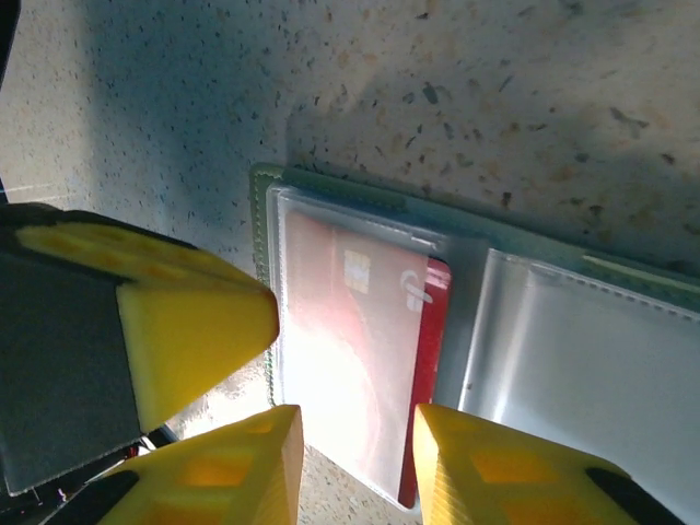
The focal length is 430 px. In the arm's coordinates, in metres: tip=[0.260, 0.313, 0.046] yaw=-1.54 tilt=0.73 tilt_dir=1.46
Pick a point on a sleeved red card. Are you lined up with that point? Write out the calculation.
Sleeved red card: at (363, 298)
Going straight down, the gripper lands at: (422, 374)
Gap right in the image ≈ -0.018 m
Gap up in the image ≈ 0.017 m
Image right, in the arm's axes = (cos(yaw), sin(yaw)) = (cos(-1.54), sin(-1.54)) = (0.031, -1.000)
Image up, in the arm's axes = (-sin(yaw), cos(yaw)) = (1.000, 0.031)
Move = gap right × image right + gap up × image up = -0.018 × (0.031, -1.000) + 0.017 × (1.000, 0.031) = (0.016, 0.019) m
Goal = tip + move = (0.260, 0.313) + (0.016, 0.019) = (0.276, 0.332) m
Length of the move = √(0.016² + 0.019²) = 0.025 m
Lined up (within 0.02 m)? 0.025 ≥ 0.02, so no
